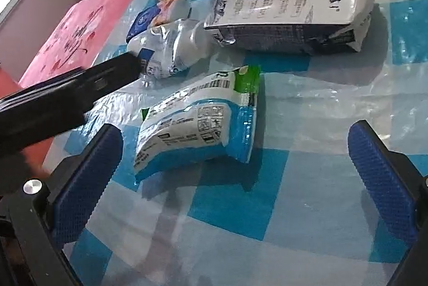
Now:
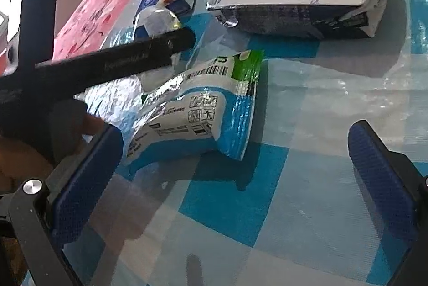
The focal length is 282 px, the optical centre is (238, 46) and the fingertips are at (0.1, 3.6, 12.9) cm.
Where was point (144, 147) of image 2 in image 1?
[151, 156]
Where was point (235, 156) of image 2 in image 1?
[243, 159]
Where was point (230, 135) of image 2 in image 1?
[237, 141]
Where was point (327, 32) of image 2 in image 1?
[318, 48]
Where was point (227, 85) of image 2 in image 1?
[230, 96]
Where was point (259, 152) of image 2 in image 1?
[262, 156]
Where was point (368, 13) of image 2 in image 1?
[355, 30]
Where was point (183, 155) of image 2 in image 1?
[190, 162]
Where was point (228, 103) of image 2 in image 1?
[233, 113]
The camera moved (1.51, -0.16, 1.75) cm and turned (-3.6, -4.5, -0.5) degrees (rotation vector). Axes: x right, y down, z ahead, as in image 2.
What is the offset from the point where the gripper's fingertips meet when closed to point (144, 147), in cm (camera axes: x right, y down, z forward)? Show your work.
In image 1: (151, 156)
Lens distortion: noticeable, but triangulation still works here
Corrected for the turn = (151, 156) rotated by (3.6, 4.5, 0.5) degrees = (176, 133)
Disparity in x = 176 − 144 = 32 px
Pixels from centre = 176 − 238 = -62 px
Depth = (focal length × move right − pixels from centre × move ahead) / disparity = (282 × 1.51 − (-62) × 1.75) / 32 = (425.82 − (-108.5)) / 32 = 534.32 / 32 = 16.7 cm
Right of the camera ≈ -6.1 cm
Down from the camera ≈ 6.5 cm
Offset = (right, down, depth) − fingertips = (-6.1, 6.5, 16.7) − (0.1, 3.6, 12.9) = (-6.2, 2.9, 3.8) cm
Between the fingers? no
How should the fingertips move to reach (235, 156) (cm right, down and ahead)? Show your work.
In image 1: (243, 159)
Lens distortion: small
Corrected for the turn = (243, 159) rotated by (3.6, 4.5, 0.5) degrees = (264, 139)
Disparity in x = 264 − 235 = 29 px
Pixels from centre = 264 − 238 = 26 px
Depth = (focal length × move right − pixels from centre × move ahead) / disparity = (282 × 1.51 − 26 × 1.75) / 29 = (425.82 − 45.5) / 29 = 380.32 / 29 = 13.1 cm
Right of the camera ≈ -0.1 cm
Down from the camera ≈ 5.4 cm
Offset = (right, down, depth) − fingertips = (-0.1, 5.4, 13.1) − (0.1, 3.6, 12.9) = (-0.2, 1.8, 0.2) cm
Between the fingers? maybe
